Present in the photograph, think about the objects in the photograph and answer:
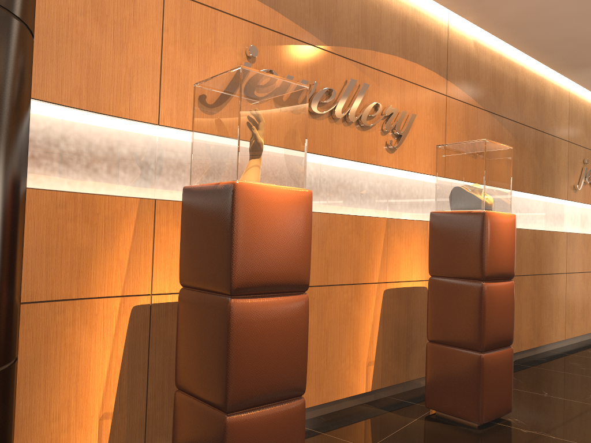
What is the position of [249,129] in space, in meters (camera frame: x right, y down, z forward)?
(-0.20, -0.40, 2.22)

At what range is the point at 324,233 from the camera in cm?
361

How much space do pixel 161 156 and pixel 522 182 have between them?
4285 mm

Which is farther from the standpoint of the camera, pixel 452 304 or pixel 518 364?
pixel 518 364

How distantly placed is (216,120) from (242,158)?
258 mm

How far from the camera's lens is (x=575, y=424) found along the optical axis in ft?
12.0

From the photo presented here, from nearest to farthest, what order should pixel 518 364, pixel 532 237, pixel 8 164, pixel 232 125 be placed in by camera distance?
pixel 8 164 → pixel 232 125 → pixel 518 364 → pixel 532 237

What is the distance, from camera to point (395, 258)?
13.6ft

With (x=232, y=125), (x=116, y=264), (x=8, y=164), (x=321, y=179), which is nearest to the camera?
(x=8, y=164)

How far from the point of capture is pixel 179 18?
286cm

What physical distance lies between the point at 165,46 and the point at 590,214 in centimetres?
636

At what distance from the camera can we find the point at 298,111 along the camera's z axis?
7.92 ft

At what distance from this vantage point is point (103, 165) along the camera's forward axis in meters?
2.57

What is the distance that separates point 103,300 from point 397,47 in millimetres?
3014

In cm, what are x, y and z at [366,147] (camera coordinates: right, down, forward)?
(54, -56, 391)

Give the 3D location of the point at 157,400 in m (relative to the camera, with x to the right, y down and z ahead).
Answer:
(-0.75, 0.97, 2.77)

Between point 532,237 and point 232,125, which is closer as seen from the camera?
point 232,125

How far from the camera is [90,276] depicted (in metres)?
2.52

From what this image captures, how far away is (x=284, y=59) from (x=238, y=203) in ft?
5.21

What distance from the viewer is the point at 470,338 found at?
3555 mm

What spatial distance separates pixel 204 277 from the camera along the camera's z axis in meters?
2.28

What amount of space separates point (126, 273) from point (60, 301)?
0.35 meters
